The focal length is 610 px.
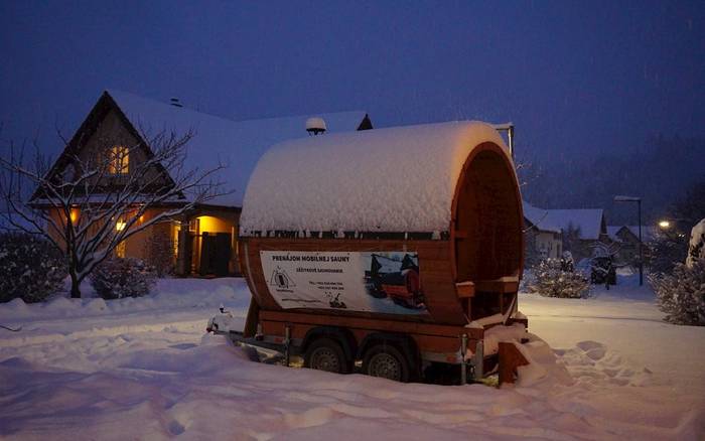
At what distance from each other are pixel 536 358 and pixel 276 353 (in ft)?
14.5

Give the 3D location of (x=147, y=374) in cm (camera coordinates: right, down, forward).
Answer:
(-278, 208, 830)

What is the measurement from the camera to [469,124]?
814cm

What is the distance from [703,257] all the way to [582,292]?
731cm

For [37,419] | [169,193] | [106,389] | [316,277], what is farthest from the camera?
[169,193]

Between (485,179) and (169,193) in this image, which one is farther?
(169,193)

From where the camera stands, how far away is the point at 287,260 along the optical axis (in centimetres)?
881

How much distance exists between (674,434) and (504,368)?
2.33 meters

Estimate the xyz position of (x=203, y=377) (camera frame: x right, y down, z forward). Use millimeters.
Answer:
(-1937, 2042, 7984)

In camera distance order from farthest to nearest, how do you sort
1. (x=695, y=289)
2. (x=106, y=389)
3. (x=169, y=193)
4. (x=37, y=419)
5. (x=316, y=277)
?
(x=169, y=193)
(x=695, y=289)
(x=316, y=277)
(x=106, y=389)
(x=37, y=419)

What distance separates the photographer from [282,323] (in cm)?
911

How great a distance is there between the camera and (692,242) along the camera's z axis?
53.4 ft

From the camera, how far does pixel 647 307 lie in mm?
19000

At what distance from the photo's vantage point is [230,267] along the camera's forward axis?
27.6 meters

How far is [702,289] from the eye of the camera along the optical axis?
1395cm

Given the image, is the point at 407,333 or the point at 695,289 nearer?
the point at 407,333

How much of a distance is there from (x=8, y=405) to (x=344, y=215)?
14.4ft

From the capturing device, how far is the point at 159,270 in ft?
82.6

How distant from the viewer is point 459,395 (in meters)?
7.15

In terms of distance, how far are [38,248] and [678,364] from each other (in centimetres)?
1518

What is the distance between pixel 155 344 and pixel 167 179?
49.9ft

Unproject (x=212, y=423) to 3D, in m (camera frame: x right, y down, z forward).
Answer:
(-1.29, 1.87, 5.63)

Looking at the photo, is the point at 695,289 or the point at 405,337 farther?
the point at 695,289
